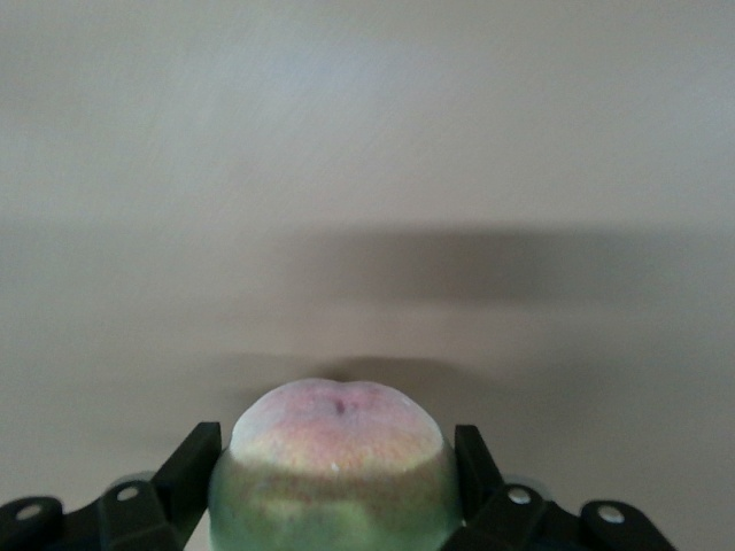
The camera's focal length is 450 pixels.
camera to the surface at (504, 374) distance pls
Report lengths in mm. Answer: 187 millimetres.
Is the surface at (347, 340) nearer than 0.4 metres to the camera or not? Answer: Yes.
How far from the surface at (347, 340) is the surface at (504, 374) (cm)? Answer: 6.8 centimetres.
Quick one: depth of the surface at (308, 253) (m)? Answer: 0.181 metres.
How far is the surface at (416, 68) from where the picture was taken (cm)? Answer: 16.4 centimetres.
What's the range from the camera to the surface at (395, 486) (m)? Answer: 0.118 metres.
